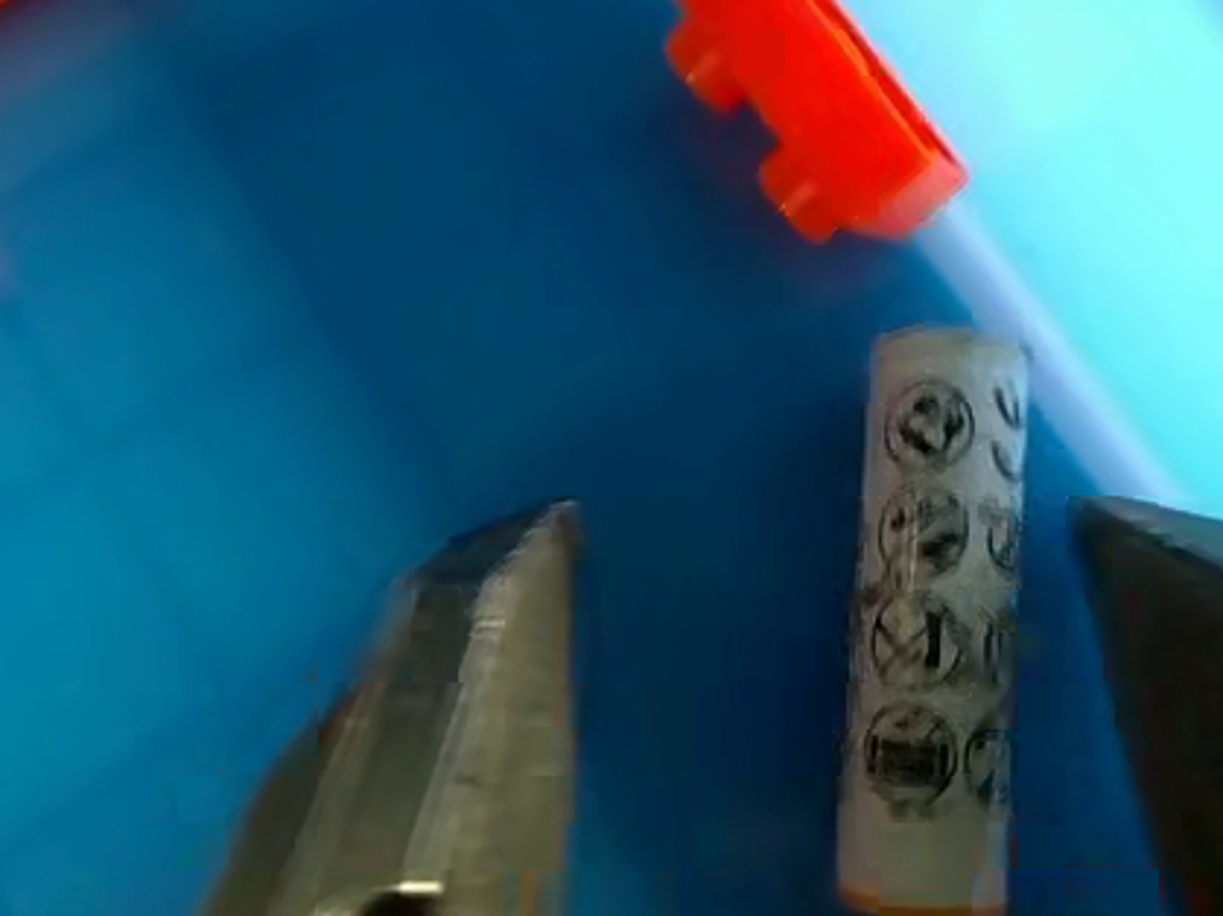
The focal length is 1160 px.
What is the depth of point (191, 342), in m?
0.113
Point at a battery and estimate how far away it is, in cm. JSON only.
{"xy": [947, 406], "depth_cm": 10.0}
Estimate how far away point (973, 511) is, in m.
0.098
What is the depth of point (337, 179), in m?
0.116
